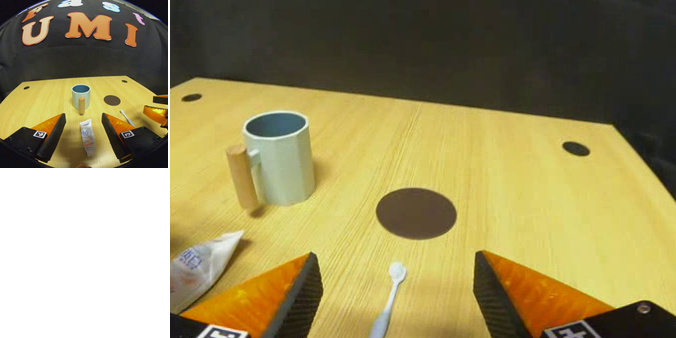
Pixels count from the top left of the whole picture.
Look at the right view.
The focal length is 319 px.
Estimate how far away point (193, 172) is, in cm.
39.1
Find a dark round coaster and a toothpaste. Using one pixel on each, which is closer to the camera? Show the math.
Dark round coaster: at (416, 213), depth ≈ 34.0 cm
Toothpaste: at (187, 272), depth ≈ 20.2 cm
Compare the depths: 20.2 < 34.0
Closer: toothpaste
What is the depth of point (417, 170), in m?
0.426
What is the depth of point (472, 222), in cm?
32.5
